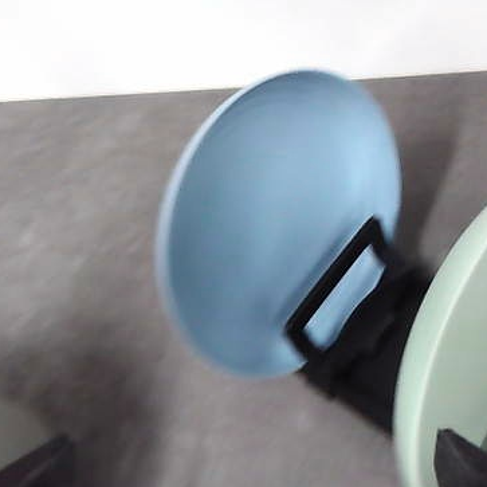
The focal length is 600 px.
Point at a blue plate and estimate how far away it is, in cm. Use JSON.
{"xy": [293, 161], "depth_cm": 40.4}
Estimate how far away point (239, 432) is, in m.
0.459
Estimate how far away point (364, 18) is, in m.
0.541
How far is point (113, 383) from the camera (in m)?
0.517
